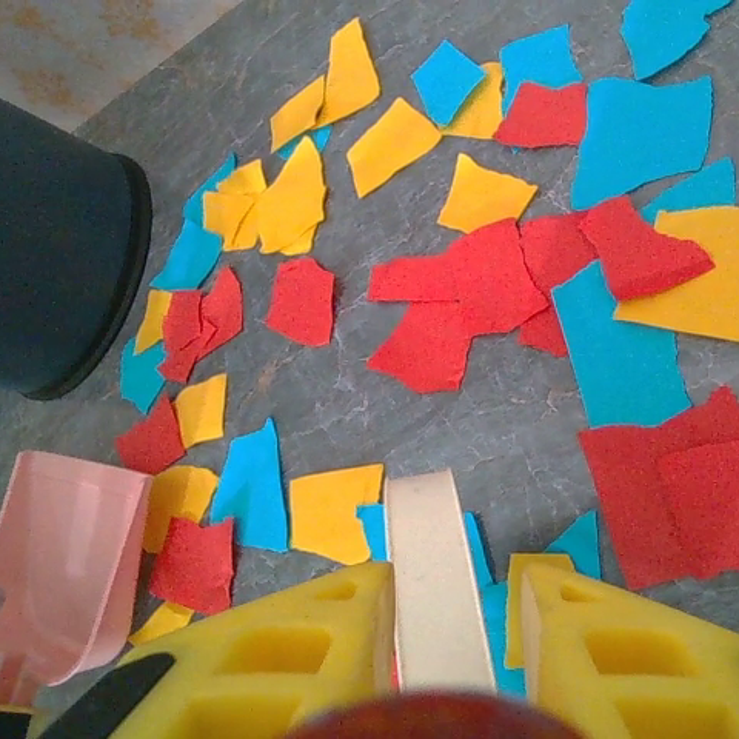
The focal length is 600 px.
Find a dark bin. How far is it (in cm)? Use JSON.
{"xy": [54, 208], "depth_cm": 43.2}
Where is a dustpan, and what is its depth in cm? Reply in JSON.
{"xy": [63, 555], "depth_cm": 40.7}
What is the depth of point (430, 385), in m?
0.308
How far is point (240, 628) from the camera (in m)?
0.070
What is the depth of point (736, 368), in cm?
23.5
